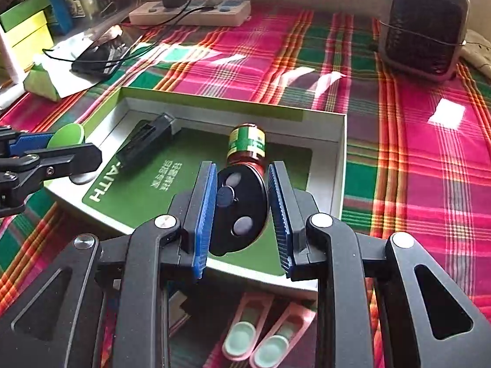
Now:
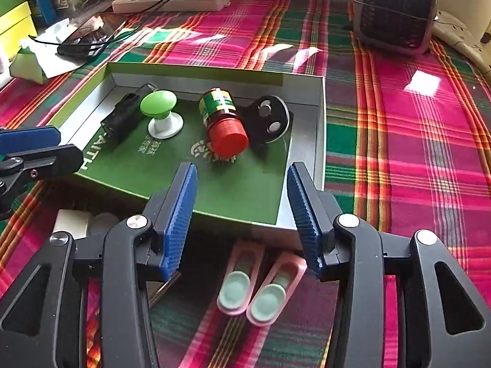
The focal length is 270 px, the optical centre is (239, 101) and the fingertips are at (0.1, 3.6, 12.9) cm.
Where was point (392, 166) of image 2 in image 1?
[410, 210]
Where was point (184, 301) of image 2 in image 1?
[192, 342]
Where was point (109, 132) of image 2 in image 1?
[123, 163]
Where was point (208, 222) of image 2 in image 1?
[217, 275]
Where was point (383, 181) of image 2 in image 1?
[399, 228]
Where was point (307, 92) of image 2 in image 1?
[328, 127]
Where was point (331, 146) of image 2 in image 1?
[349, 189]
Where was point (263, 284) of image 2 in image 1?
[268, 334]
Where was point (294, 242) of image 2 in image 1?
[302, 295]
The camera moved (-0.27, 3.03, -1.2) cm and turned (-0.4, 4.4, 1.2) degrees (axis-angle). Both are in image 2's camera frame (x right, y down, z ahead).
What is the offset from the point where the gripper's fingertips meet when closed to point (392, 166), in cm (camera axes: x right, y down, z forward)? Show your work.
In image 1: (410, 210)
Lens distortion: too large to triangulate
Depth: about 19.9 cm
Right of the camera: about 13.1 cm
Down from the camera: about 5.5 cm
From the fingertips = (right, down, depth) - fingertips = (13.1, 5.5, 19.9) - (0.1, 3.6, 12.9) = (13.0, 1.9, 7.0) cm
Would closing now pinch that exact spot? no
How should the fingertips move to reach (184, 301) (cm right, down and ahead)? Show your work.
In image 1: (192, 342)
Lens distortion: too large to triangulate
Depth: about 13.2 cm
Right of the camera: about -3.4 cm
Down from the camera: about 12.4 cm
From the fingertips = (right, down, depth) - fingertips = (-3.4, 12.4, 13.2) - (0.1, 3.6, 12.9) = (-3.5, 8.8, 0.3) cm
Would closing now pinch that exact spot? no
